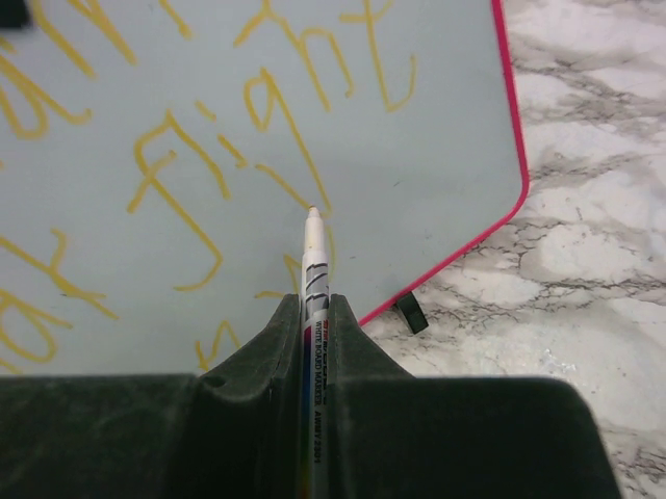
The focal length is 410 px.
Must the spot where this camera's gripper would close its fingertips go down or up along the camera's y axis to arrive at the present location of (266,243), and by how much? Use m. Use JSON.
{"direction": "up", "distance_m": 0.024}

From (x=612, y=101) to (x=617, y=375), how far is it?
0.22 metres

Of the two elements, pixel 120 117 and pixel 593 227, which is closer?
pixel 120 117

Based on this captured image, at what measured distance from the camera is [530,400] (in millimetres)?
34

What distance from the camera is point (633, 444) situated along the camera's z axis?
26.1 centimetres

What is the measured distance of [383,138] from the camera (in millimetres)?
227

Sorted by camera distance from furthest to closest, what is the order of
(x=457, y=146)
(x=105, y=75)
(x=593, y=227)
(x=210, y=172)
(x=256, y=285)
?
1. (x=593, y=227)
2. (x=457, y=146)
3. (x=256, y=285)
4. (x=210, y=172)
5. (x=105, y=75)

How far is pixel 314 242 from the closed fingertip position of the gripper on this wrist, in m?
0.03

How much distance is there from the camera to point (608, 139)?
0.33 meters

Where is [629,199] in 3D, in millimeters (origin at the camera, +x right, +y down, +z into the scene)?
(225, -40, 309)

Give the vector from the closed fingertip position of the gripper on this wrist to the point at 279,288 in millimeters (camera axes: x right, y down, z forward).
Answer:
(-26, 1, 81)

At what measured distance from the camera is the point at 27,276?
189 millimetres

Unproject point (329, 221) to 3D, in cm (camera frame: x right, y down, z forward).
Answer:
(-0.4, -1.7, 23.0)

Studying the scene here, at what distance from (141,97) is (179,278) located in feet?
0.29

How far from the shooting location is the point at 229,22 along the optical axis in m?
0.17

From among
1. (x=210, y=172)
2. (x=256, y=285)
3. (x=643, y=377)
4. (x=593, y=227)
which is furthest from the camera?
(x=593, y=227)

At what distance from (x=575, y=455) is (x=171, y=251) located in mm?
204

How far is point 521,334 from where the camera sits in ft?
0.96

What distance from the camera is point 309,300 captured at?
0.446 feet

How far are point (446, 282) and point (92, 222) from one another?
238 millimetres

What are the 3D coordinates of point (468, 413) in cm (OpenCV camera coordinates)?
(1.1, 1.3, 3.3)

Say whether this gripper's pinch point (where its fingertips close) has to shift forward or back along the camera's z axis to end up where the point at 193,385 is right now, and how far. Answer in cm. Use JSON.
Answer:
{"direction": "back", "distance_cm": 10.9}

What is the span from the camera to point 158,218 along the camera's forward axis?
19.9 cm

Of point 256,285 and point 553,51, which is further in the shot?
point 553,51

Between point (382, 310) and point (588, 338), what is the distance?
0.478 feet

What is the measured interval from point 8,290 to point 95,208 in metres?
0.06

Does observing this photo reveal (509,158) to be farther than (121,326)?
Yes
